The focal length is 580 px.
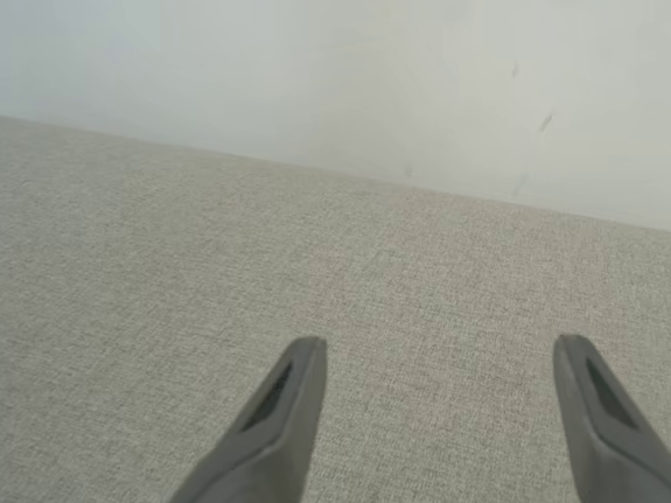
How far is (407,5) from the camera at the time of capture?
44.7 centimetres

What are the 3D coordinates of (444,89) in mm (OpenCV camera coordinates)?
(89, -133, 470)

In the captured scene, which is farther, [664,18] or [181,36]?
[181,36]

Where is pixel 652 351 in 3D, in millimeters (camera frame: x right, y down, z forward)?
(131, 42, 217)

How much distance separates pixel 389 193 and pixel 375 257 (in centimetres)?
7.9

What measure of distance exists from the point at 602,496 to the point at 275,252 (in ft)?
0.75

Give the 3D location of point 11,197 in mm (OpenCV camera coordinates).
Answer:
(-170, -28, 344)

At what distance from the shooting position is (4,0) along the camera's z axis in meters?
0.61

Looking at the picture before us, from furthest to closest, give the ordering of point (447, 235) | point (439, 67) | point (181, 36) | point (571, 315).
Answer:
point (181, 36) → point (439, 67) → point (447, 235) → point (571, 315)

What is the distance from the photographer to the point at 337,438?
0.19m

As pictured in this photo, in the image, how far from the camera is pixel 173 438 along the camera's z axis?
20.0 cm

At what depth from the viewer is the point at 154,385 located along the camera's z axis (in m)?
0.22

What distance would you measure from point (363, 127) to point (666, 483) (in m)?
0.48

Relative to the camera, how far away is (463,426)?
19.3 cm

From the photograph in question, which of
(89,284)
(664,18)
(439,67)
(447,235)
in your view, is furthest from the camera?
(439,67)

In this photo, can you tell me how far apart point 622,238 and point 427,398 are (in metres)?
0.17

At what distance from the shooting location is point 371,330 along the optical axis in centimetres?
23.7

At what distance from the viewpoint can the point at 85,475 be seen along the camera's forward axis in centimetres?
19.2

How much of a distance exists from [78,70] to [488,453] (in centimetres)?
57.8

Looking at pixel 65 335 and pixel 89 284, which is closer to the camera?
pixel 65 335

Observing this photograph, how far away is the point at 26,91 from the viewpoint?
2.179ft

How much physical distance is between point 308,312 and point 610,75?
313 millimetres

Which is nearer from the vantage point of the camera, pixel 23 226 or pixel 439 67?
pixel 23 226
